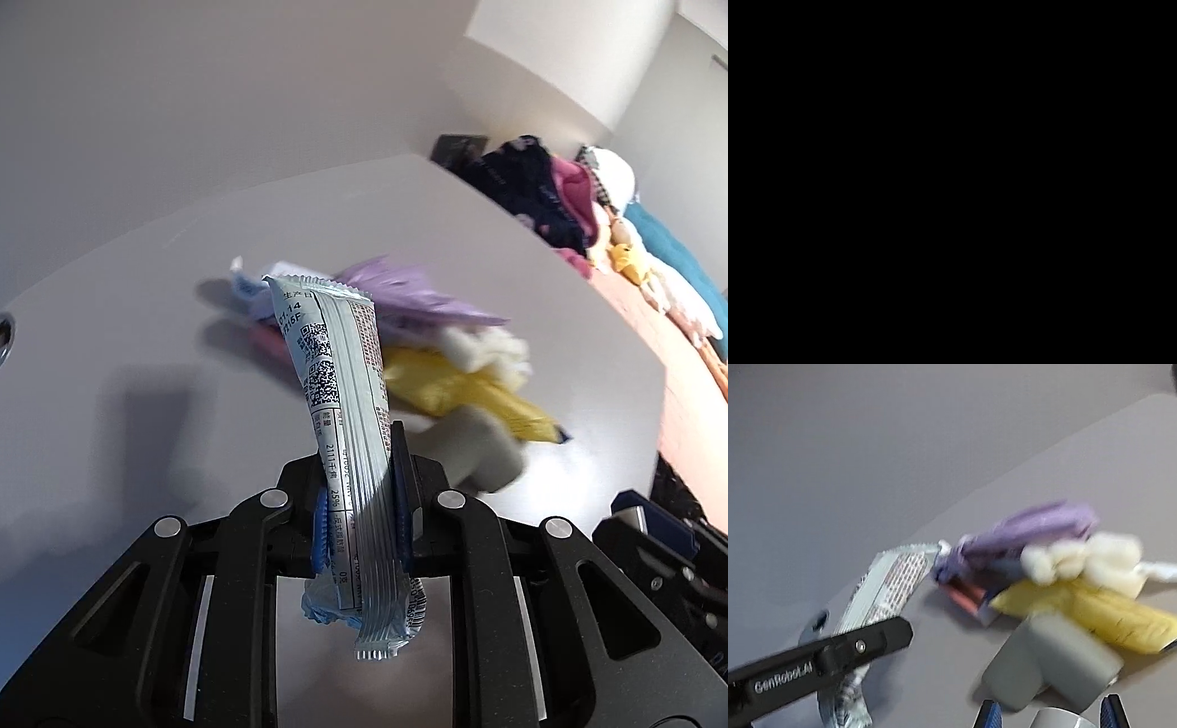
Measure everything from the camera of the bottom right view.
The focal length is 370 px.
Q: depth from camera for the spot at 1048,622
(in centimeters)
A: Around 19.0 centimeters
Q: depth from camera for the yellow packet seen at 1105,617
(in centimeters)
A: Around 18.9 centimeters
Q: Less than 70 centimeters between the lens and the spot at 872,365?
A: Yes
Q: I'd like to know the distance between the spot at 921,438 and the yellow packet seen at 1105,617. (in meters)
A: Around 0.324 meters
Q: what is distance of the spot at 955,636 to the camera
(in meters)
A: Around 0.290 meters
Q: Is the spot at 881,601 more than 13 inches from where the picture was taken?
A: No
